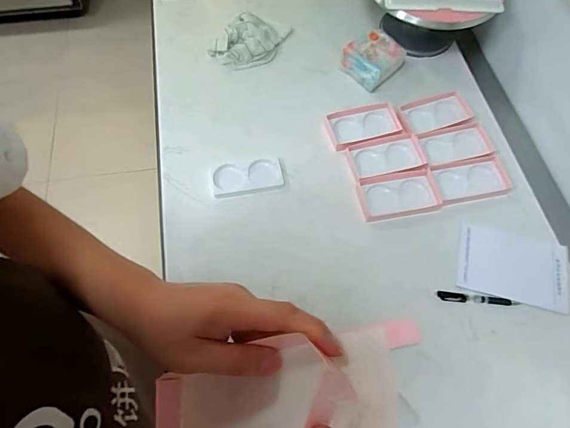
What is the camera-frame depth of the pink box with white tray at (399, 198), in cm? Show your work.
Edges: (360, 204), (437, 190)
Physical size across the line of sight ≈ 15.2 cm
Size in the image = √((437 - 360)² + (204 - 190)²) = 78 px
Focal length ≈ 410 px
Depth = focal length × physical size / size in the image = 410 × 15.2 / 78 = 79.9 cm
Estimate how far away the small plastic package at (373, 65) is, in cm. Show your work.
Edges: (351, 78), (391, 38)
Physical size across the line of sight ≈ 12.6 cm
Size in the image = √((391 - 351)² + (78 - 38)²) = 57 px
Depth = focal length × physical size / size in the image = 410 × 12.6 / 57 = 90.6 cm
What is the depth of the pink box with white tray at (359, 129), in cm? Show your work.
Edges: (328, 134), (395, 113)
Physical size across the line of sight ≈ 14.8 cm
Size in the image = √((395 - 328)² + (134 - 113)²) = 70 px
Depth = focal length × physical size / size in the image = 410 × 14.8 / 70 = 86.7 cm
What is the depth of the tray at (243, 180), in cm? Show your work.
Edges: (211, 182), (282, 171)
Physical size across the line of sight ≈ 13.9 cm
Size in the image = √((282 - 211)² + (182 - 171)²) = 72 px
Depth = focal length × physical size / size in the image = 410 × 13.9 / 72 = 79.2 cm
